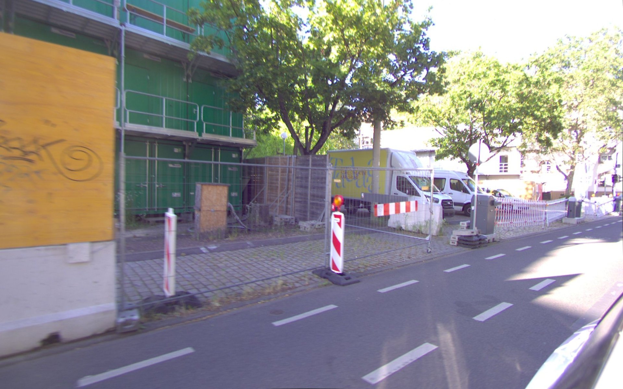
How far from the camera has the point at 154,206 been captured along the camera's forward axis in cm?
1135

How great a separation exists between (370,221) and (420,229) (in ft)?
7.46

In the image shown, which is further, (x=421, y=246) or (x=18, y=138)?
(x=421, y=246)

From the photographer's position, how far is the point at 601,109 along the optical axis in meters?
37.9

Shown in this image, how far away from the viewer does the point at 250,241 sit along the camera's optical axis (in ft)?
28.0

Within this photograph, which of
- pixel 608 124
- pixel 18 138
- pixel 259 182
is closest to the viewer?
pixel 18 138

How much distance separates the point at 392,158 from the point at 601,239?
25.8 feet

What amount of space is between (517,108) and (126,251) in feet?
60.4

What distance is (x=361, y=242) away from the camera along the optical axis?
9148 mm

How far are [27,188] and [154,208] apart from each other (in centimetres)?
842

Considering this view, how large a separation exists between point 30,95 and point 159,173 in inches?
339

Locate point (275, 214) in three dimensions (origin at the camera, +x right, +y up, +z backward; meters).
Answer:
(-1.21, -0.85, -12.15)

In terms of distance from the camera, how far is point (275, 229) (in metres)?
10.4

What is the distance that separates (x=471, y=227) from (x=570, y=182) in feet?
151

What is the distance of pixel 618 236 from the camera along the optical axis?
11.2 m

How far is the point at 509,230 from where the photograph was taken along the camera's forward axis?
12.4 meters

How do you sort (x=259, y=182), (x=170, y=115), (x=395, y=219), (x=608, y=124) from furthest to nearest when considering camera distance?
(x=608, y=124) > (x=259, y=182) > (x=395, y=219) > (x=170, y=115)

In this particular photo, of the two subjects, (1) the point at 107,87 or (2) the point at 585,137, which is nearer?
(1) the point at 107,87

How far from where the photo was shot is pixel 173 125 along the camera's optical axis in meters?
11.7

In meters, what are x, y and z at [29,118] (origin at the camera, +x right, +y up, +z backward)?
(-2.80, 0.70, -3.25)

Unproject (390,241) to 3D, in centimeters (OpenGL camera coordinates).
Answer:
(245, -143, -947)

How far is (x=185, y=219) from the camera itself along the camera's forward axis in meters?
11.4

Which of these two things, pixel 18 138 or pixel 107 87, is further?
pixel 107 87
